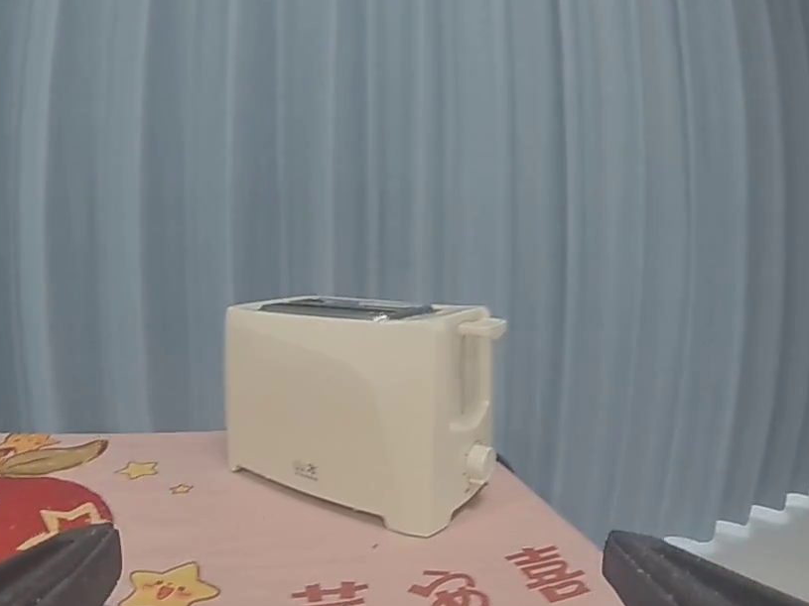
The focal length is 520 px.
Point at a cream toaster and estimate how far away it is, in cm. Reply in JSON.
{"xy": [356, 403], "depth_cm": 36.9}
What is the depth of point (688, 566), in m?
0.074
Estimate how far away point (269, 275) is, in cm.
104.3
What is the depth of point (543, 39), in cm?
111.8
